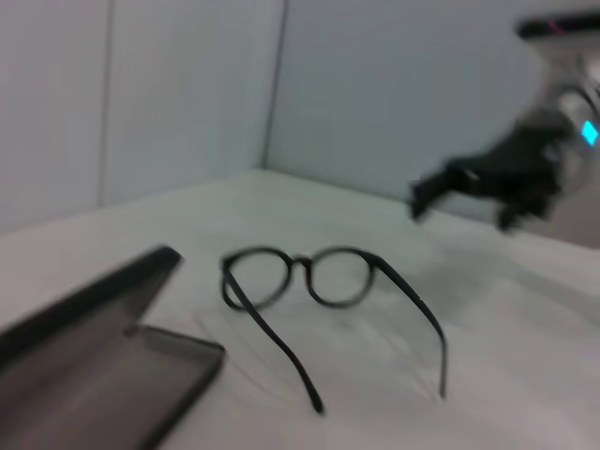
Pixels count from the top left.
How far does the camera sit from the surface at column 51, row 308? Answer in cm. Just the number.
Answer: 27.5
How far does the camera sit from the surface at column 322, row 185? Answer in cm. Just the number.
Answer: 95.5
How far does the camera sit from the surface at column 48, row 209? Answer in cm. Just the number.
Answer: 58.6
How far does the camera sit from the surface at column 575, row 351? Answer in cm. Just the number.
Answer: 49.5
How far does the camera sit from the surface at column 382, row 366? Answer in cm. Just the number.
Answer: 42.4
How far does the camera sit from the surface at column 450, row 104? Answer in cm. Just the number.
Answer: 85.8
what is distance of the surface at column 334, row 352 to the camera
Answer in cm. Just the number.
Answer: 43.2
